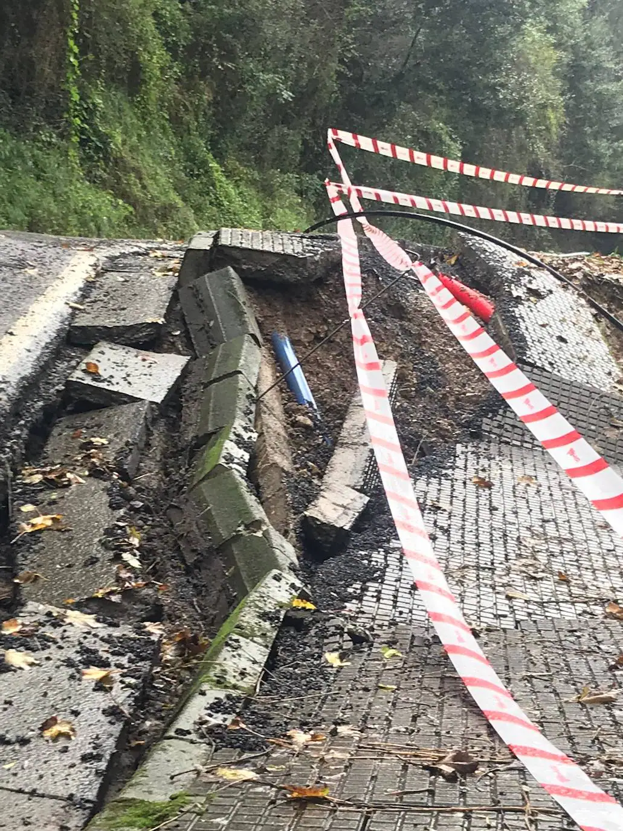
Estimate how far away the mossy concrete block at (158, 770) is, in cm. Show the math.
Edge pixels: (118, 799), (211, 747)
Physical size ≈ 31.7 cm
Apparent size = √((211 - 118)² + (799 - 747)²) = 107 px
Focal length ≈ 780 px
Depth = focal length × physical size / apparent size = 780 × 31.7 / 107 = 231.1 cm
